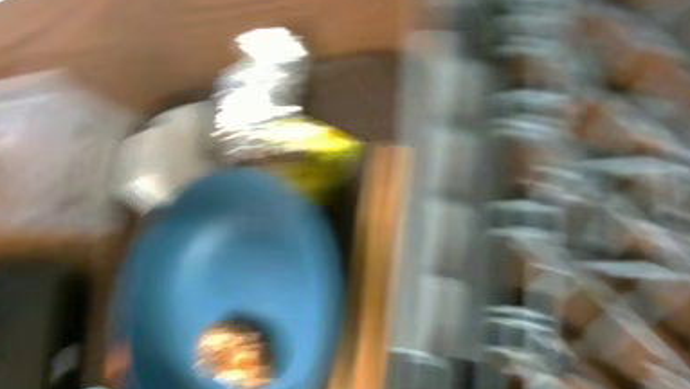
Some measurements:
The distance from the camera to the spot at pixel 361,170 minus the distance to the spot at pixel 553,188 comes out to 3.5 inches.
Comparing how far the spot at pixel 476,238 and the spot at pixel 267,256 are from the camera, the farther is the spot at pixel 267,256.
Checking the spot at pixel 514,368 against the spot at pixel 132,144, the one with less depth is the spot at pixel 514,368.
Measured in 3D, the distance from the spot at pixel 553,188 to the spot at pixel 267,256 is 8.4 inches.
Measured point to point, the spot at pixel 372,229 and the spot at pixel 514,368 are 5.2 inches apart.
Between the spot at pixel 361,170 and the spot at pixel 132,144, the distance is 9.6 inches.
